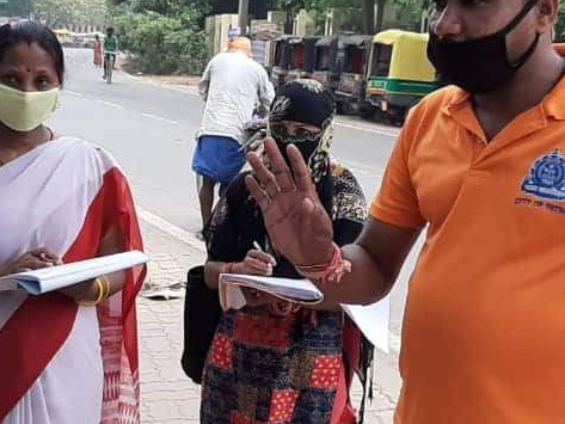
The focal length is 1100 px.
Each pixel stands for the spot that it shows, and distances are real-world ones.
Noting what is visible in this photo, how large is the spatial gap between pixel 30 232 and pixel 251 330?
746 millimetres

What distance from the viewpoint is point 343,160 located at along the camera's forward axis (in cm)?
1466

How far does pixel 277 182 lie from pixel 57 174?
2.91ft

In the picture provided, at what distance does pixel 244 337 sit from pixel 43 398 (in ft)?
2.26

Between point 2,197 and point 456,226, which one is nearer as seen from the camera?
point 456,226

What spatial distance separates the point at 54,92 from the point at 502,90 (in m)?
1.34

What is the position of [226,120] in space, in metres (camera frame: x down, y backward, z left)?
(-0.70, -8.36, 0.43)

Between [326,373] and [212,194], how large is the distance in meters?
5.53

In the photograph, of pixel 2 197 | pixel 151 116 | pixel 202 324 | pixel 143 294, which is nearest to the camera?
pixel 2 197

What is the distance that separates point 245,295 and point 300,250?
0.95m

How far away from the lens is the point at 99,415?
287 centimetres

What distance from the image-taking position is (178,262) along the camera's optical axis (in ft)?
26.0

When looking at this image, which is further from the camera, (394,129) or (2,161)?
(394,129)

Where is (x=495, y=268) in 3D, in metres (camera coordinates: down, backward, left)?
(0.10, -1.94, -0.37)

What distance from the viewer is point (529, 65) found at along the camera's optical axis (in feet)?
6.75

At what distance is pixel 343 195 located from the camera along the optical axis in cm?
330

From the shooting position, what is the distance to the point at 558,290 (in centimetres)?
191

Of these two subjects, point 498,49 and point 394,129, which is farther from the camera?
point 394,129

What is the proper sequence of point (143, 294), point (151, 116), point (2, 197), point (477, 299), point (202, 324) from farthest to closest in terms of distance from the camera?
point (151, 116), point (143, 294), point (202, 324), point (2, 197), point (477, 299)

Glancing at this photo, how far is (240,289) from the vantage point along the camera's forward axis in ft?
9.96

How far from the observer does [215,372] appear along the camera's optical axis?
10.6 feet

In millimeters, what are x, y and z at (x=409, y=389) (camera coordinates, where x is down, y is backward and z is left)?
(337, -2105, -238)

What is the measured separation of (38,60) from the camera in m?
2.95
